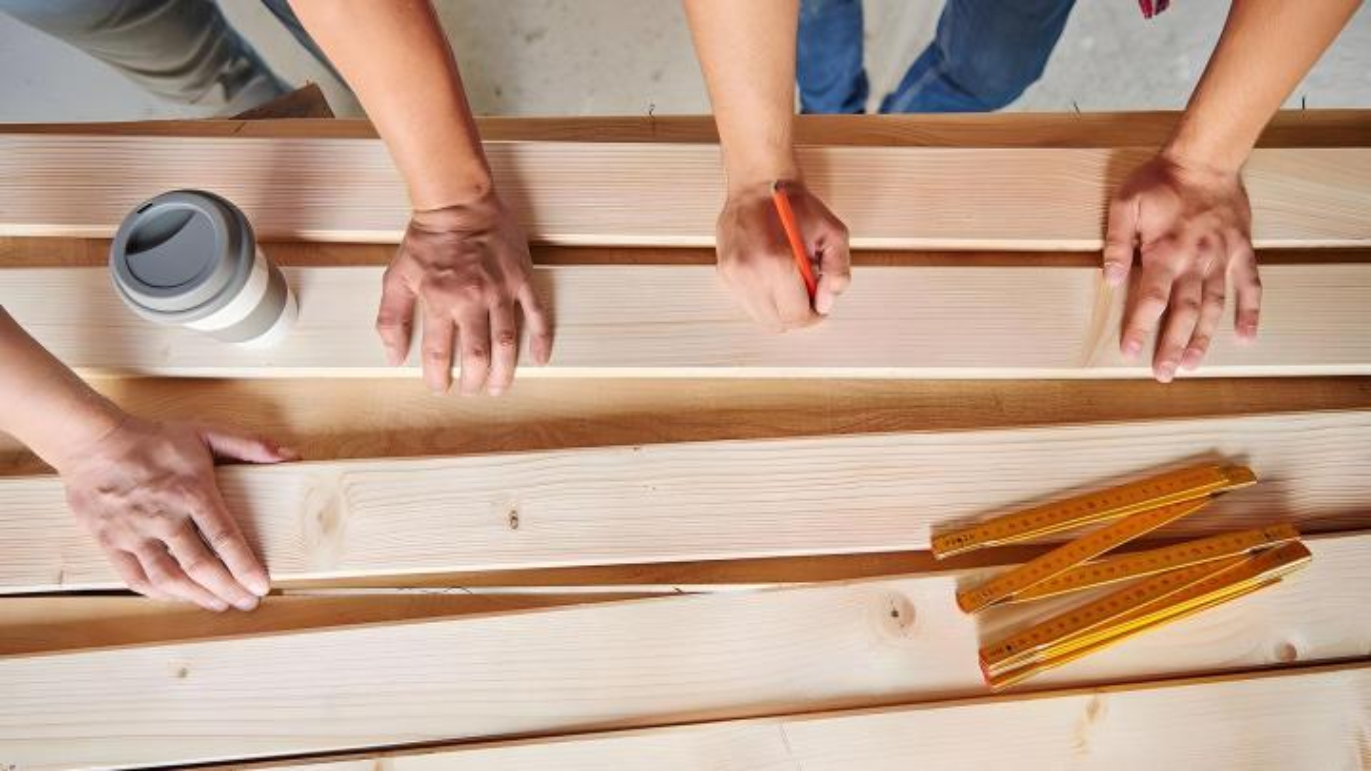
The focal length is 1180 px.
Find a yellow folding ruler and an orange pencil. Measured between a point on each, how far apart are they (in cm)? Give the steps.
Yellow folding ruler: at (1147, 572), depth ≈ 80.3 cm
Orange pencil: at (794, 238), depth ≈ 79.6 cm
Offset in the image plane ≈ 32.9 cm
Depth offset = 80.3 − 79.6 = 0.7 cm
Total distance = √(offset in the image plane² + depth offset²) = √(32.9² + 0.7²) = 32.9 cm
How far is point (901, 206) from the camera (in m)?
0.879
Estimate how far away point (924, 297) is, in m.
0.855
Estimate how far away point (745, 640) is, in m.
0.800
